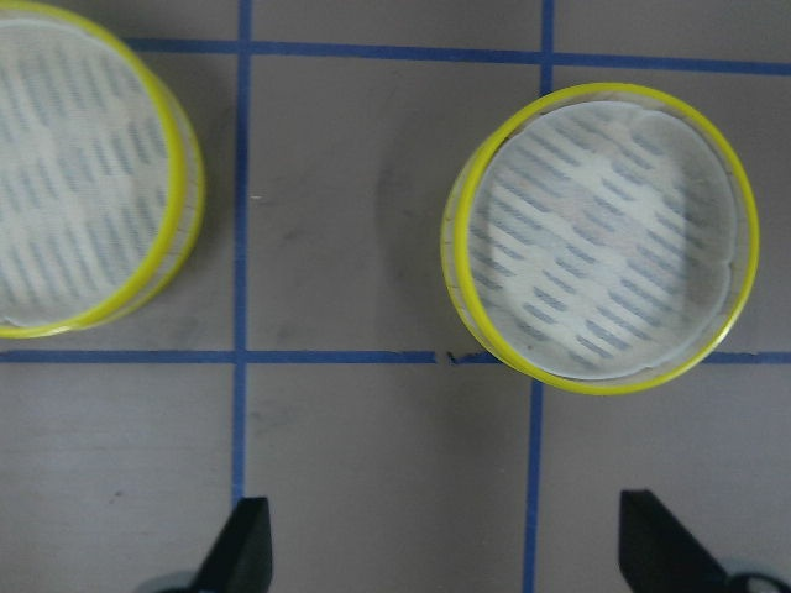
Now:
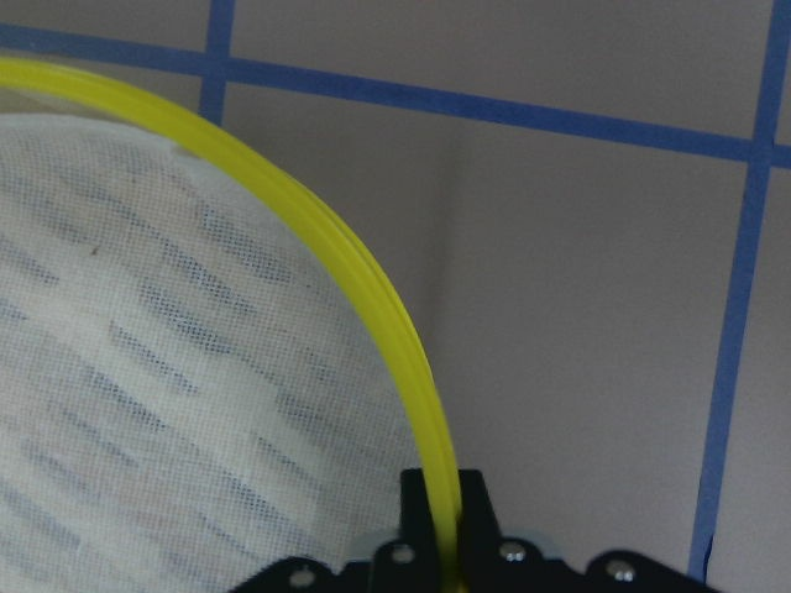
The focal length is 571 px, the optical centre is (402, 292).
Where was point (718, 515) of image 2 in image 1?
out of view
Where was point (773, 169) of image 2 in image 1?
out of view
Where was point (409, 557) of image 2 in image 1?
on the gripper
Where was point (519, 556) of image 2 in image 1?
on the gripper
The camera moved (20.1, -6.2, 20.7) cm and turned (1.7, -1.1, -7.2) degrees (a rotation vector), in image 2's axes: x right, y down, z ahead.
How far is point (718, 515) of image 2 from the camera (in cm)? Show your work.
In image 1: out of view, so can't triangulate
Depth ≈ 25.4 cm
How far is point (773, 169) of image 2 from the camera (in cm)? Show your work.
In image 1: out of view, so can't triangulate
Depth ≈ 24.7 cm
